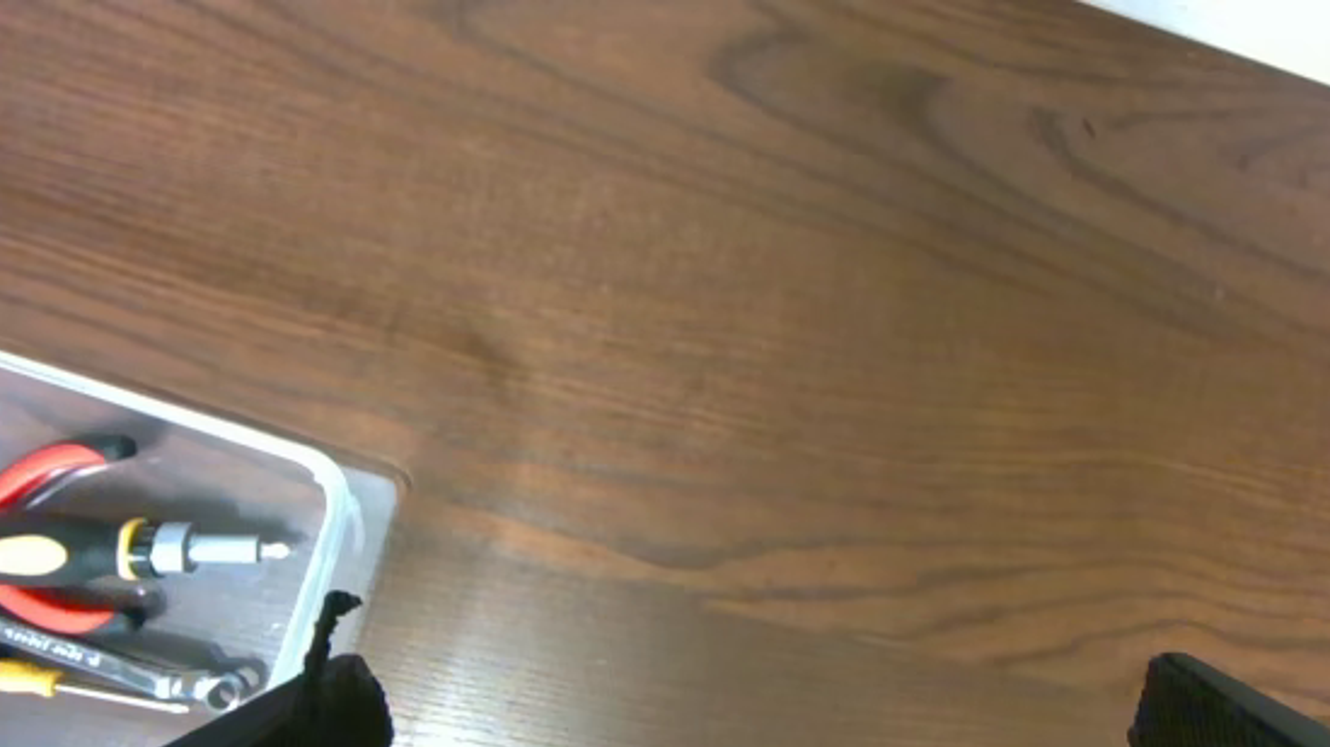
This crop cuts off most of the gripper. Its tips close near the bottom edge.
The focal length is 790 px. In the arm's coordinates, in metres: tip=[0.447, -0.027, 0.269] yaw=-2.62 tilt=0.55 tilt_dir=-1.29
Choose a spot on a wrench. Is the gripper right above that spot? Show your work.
Wrench: at (211, 687)
Spot straight below the gripper: (670, 567)
Error right in the picture ≈ -0.199 m
Error up in the picture ≈ -0.054 m
Picture right, in the arm's axes = (cos(yaw), sin(yaw)) = (cos(-2.62), sin(-2.62)) = (-0.867, -0.498)
Picture up, in the arm's axes = (-sin(yaw), cos(yaw)) = (0.498, -0.867)
Move = error right × picture right + error up × picture up = -0.199 × (-0.867, -0.498) + (-0.054) × (0.498, -0.867) = (0.146, 0.146) m
Goal = tip + move = (0.447, -0.027) + (0.146, 0.146) = (0.593, 0.119) m
Distance to move = √(0.146² + 0.146²) = 0.206 m
Lined up (within 0.02 m)? 0.206 ≥ 0.02, so no
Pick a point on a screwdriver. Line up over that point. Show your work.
Screwdriver: at (49, 552)
Spot straight below the gripper: (670, 567)
Error right in the picture ≈ -0.267 m
Error up in the picture ≈ 0.005 m
Picture right, in the arm's axes = (cos(yaw), sin(yaw)) = (cos(-2.62), sin(-2.62)) = (-0.867, -0.498)
Picture up, in the arm's axes = (-sin(yaw), cos(yaw)) = (0.498, -0.867)
Move = error right × picture right + error up × picture up = -0.267 × (-0.867, -0.498) + 0.005 × (0.498, -0.867) = (0.234, 0.129) m
Goal = tip + move = (0.447, -0.027) + (0.234, 0.129) = (0.681, 0.102) m
Distance to move = √(0.234² + 0.129²) = 0.267 m
Lined up before the move (within 0.02 m)? 0.267 ≥ 0.02, so no
